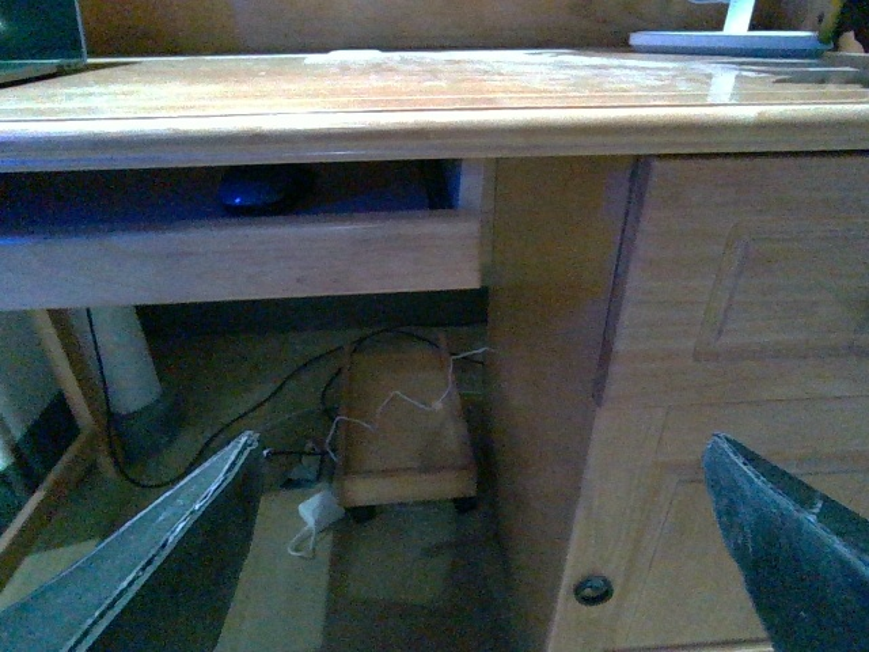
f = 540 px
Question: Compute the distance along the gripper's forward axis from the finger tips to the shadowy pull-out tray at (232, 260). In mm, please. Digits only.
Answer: 234

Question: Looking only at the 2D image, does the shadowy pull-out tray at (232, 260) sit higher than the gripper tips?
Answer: yes

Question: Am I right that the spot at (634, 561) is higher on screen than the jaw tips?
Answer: no

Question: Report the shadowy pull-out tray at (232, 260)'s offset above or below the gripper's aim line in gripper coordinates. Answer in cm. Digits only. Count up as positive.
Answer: -5.8

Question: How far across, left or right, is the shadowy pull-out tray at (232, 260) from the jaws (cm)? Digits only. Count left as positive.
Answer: 13.3

